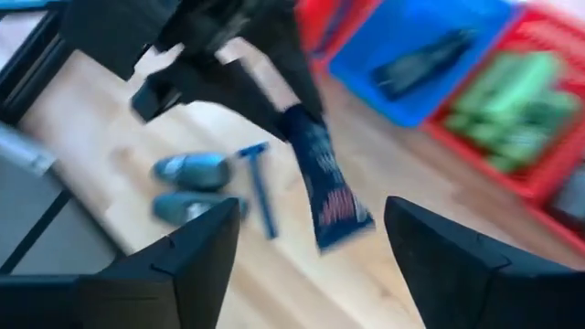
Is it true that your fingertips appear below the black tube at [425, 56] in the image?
yes
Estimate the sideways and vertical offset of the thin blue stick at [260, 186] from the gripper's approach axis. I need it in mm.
48 millimeters to the left, 97 millimeters down
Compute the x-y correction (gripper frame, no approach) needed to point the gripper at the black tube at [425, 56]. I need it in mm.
135 millimeters to the right, 52 millimeters up
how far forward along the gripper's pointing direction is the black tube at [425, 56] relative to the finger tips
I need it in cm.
24.7 centimeters
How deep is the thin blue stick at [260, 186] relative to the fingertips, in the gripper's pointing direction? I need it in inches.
9.2 inches
